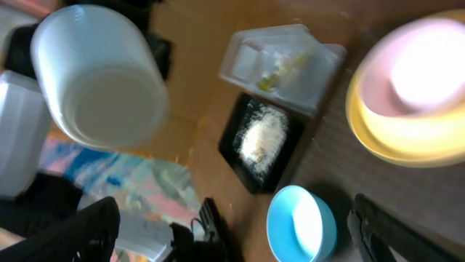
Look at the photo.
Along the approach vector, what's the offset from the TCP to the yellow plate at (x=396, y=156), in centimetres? 17.8
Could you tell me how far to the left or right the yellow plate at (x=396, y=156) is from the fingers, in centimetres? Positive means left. -20.3
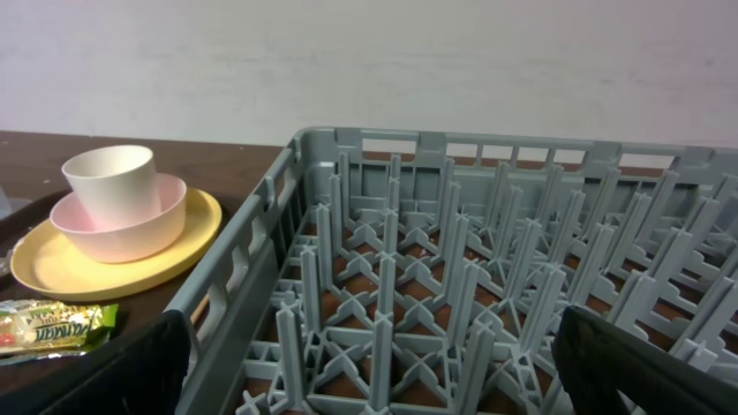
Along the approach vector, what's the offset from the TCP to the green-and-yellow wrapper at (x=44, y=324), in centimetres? 14.8
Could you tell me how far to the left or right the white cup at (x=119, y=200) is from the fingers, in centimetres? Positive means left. +22.5
